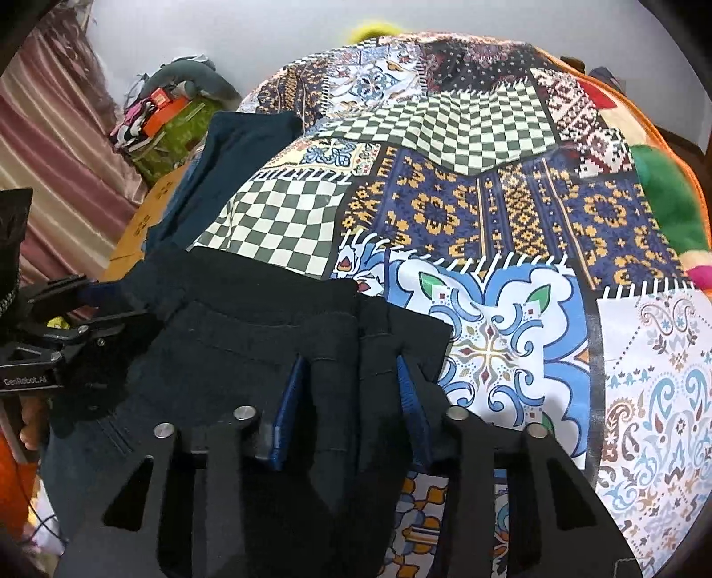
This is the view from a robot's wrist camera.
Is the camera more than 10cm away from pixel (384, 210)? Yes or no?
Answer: yes
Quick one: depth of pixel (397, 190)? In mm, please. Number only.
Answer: 208
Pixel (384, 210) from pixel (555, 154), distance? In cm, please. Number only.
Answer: 17.9
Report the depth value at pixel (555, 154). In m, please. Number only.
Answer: 0.177
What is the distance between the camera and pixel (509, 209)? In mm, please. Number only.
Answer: 188
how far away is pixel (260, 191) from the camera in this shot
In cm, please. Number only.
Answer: 23.6
